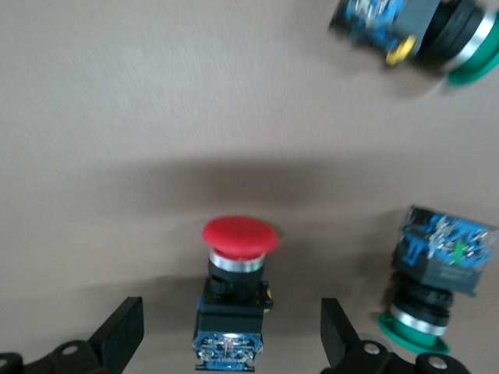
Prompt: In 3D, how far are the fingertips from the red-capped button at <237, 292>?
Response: Around 1.8 cm to the red-capped button at <237, 292>.

